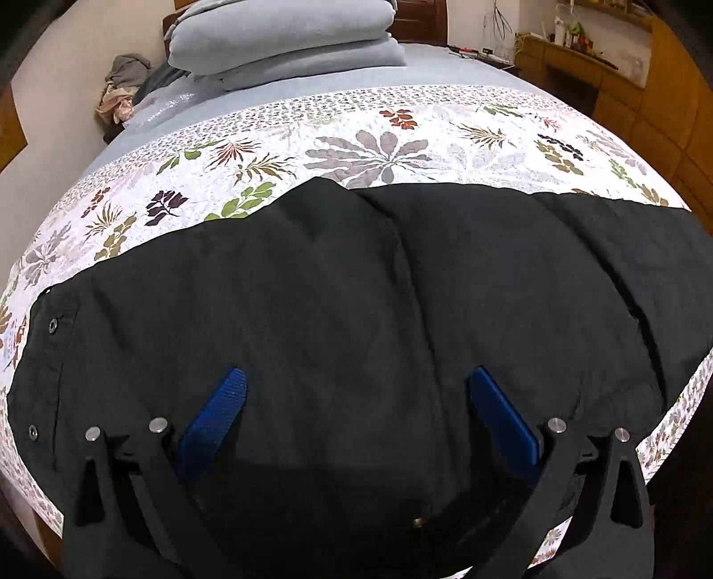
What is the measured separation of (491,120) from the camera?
36.7cm

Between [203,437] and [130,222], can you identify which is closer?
[203,437]

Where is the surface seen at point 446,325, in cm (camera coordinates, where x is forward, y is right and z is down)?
(13.3, 4.5, 1.6)

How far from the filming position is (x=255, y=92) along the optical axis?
585mm

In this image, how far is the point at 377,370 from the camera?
0.410 ft

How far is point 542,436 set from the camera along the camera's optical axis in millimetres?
64

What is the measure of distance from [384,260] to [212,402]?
4.47 inches

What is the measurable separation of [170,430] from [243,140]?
1.478 feet

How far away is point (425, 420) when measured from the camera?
4.38 inches

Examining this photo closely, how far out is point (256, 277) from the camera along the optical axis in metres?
0.141

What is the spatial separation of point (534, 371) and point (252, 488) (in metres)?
0.145

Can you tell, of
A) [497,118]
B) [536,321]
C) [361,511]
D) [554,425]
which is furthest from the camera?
[497,118]

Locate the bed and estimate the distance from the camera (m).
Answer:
(379,120), 0.385 m

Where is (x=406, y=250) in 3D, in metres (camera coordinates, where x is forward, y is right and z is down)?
(0.162, 0.029, -0.026)

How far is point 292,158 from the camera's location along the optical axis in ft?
1.060

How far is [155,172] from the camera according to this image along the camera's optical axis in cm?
34.7

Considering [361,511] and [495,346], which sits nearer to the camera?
[361,511]

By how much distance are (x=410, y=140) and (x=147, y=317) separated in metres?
0.364
